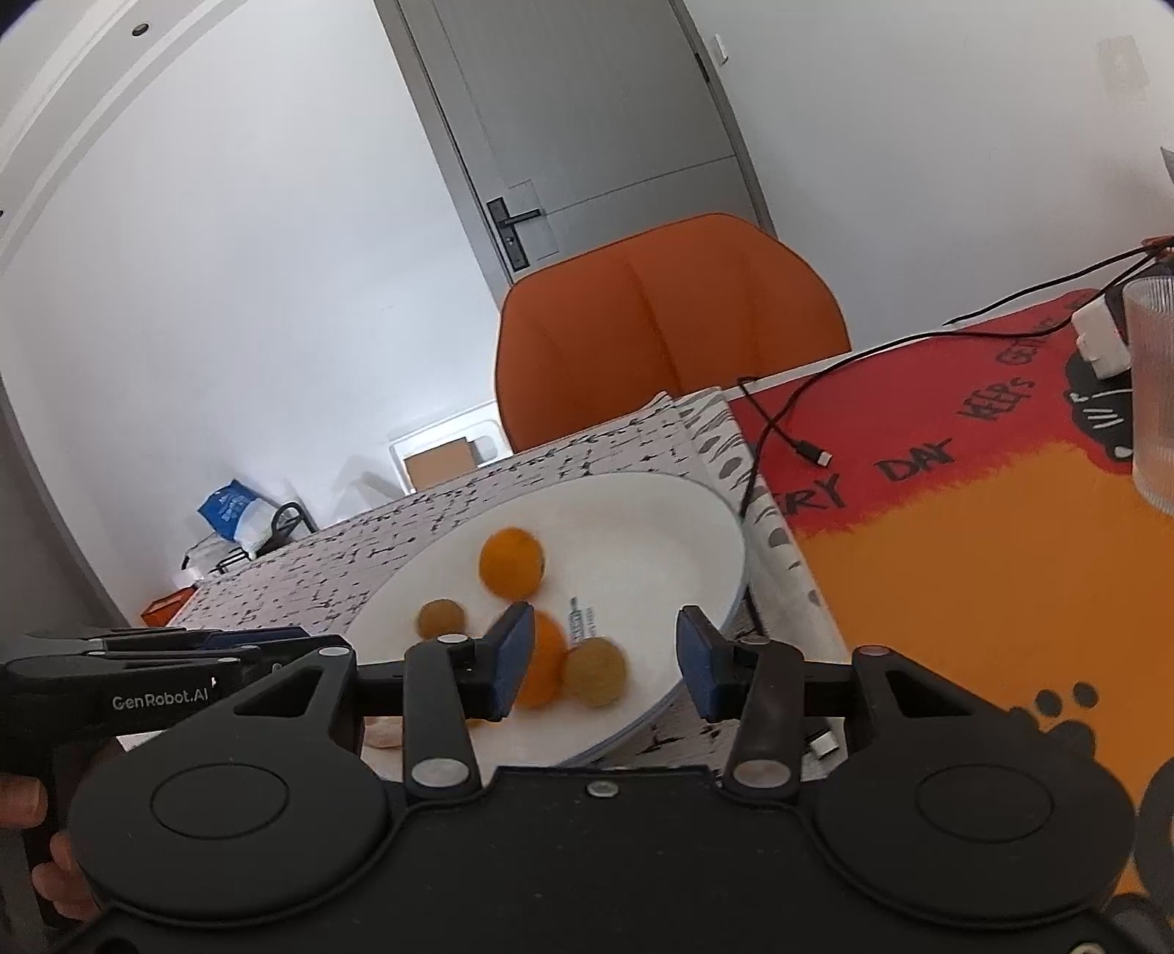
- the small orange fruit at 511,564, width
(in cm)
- 3.6 cm
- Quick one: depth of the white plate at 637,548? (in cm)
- 28.3 cm
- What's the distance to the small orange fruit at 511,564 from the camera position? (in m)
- 0.285 m
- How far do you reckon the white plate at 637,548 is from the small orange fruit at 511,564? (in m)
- 0.067 m
